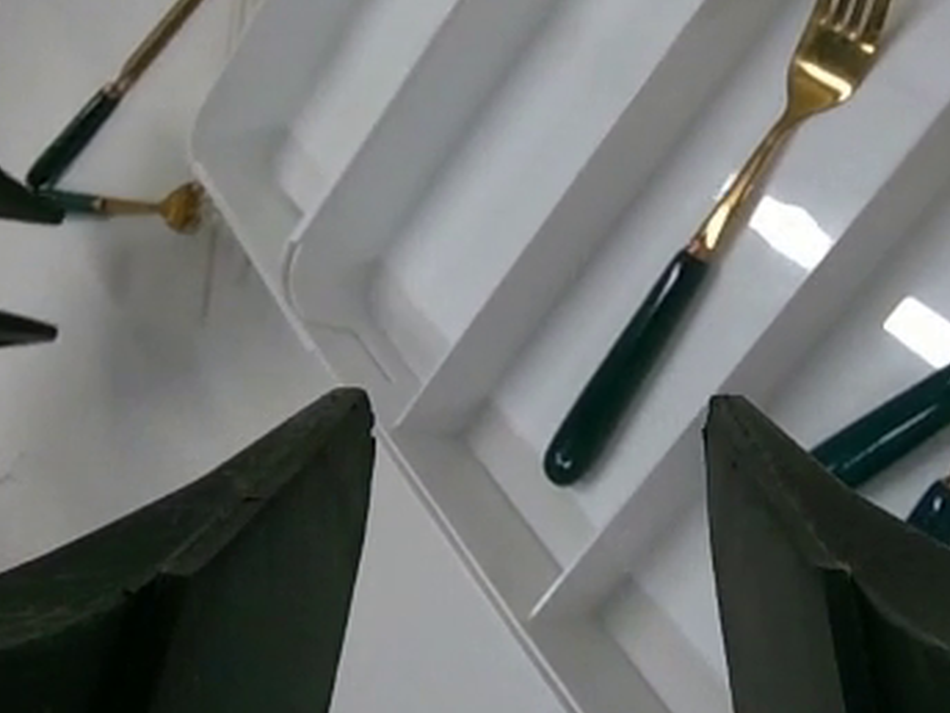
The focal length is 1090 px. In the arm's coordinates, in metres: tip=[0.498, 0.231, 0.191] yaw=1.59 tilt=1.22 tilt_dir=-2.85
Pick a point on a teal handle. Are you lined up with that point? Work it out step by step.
Teal handle: at (943, 507)
Spot straight below the gripper: (935, 486)
Error right in the picture ≈ 0.005 m
Error up in the picture ≈ -0.005 m
Picture right, in the arm's axes = (cos(yaw), sin(yaw)) = (cos(1.59), sin(1.59)) = (-0.019, 1.000)
Picture up, in the arm's axes = (-sin(yaw), cos(yaw)) = (-1.000, -0.019)
Move = error right × picture right + error up × picture up = 0.005 × (-0.019, 1.000) + (-0.005) × (-1.000, -0.019) = (0.005, 0.005) m
Goal = tip + move = (0.498, 0.231) + (0.005, 0.005) = (0.503, 0.236) m
Length of the move = √(0.005² + 0.005²) = 0.007 m
Lined up (within 0.02 m)? 0.007 < 0.02, so yes
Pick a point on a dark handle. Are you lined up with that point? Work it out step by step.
Dark handle: at (611, 393)
Spot straight below the gripper: (935, 486)
Error right in the picture ≈ -0.094 m
Error up in the picture ≈ 0.031 m
Picture right, in the arm's axes = (cos(yaw), sin(yaw)) = (cos(1.59), sin(1.59)) = (-0.019, 1.000)
Picture up, in the arm's axes = (-sin(yaw), cos(yaw)) = (-1.000, -0.019)
Move = error right × picture right + error up × picture up = -0.094 × (-0.019, 1.000) + 0.031 × (-1.000, -0.019) = (-0.029, -0.095) m
Goal = tip + move = (0.498, 0.231) + (-0.029, -0.095) = (0.469, 0.136) m
Length of the move = √((-0.029)² + (-0.095)²) = 0.099 m
Lined up (within 0.02 m)? 0.099 ≥ 0.02, so no
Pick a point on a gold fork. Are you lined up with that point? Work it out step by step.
Gold fork: at (843, 34)
Spot straight below the gripper: (935, 486)
Error right in the picture ≈ -0.015 m
Error up in the picture ≈ 0.128 m
Picture right, in the arm's axes = (cos(yaw), sin(yaw)) = (cos(1.59), sin(1.59)) = (-0.019, 1.000)
Picture up, in the arm's axes = (-sin(yaw), cos(yaw)) = (-1.000, -0.019)
Move = error right × picture right + error up × picture up = -0.015 × (-0.019, 1.000) + 0.128 × (-1.000, -0.019) = (-0.128, -0.017) m
Goal = tip + move = (0.498, 0.231) + (-0.128, -0.017) = (0.370, 0.214) m
Length of the move = √((-0.128)² + (-0.017)²) = 0.129 m
Lined up (within 0.02 m)? 0.129 ≥ 0.02, so no
